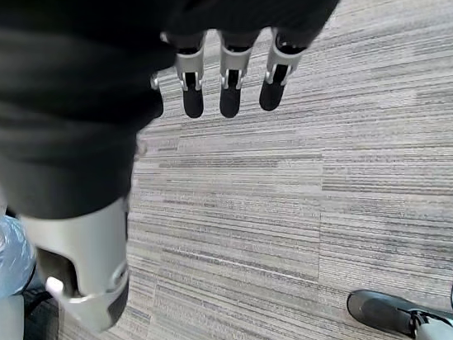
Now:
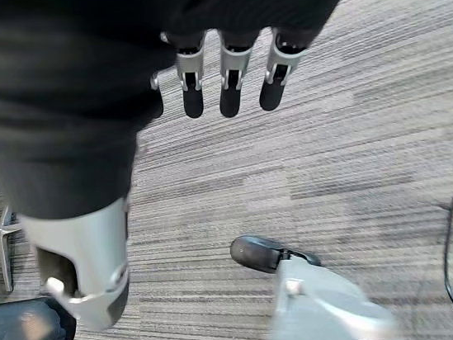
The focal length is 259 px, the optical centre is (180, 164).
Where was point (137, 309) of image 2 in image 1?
[156, 258]
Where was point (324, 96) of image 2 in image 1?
[385, 91]
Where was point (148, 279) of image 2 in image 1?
[170, 234]
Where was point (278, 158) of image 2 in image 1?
[318, 147]
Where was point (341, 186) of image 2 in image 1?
[377, 186]
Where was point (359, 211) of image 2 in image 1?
[390, 214]
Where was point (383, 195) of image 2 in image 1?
[419, 204]
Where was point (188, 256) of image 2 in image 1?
[210, 222]
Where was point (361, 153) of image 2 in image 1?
[409, 157]
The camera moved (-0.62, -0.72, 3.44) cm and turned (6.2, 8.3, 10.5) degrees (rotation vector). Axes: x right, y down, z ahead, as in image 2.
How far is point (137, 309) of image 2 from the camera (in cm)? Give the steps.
Match in image 1: (156, 258)
Lens distortion: small
Corrected for the turn = (156, 258) rotated by (-6.2, -8.3, -10.5) degrees = (137, 300)
Parallax in y = 300 - 309 = -9 px, too small to triangulate
Estimated depth ≈ 69.5 cm
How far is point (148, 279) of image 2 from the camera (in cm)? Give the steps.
Match in image 1: (170, 234)
Lens distortion: small
Corrected for the turn = (170, 234) rotated by (-6.2, -8.3, -10.5) degrees = (147, 270)
Parallax in y = 270 - 279 = -9 px, too small to triangulate
Estimated depth ≈ 69.6 cm
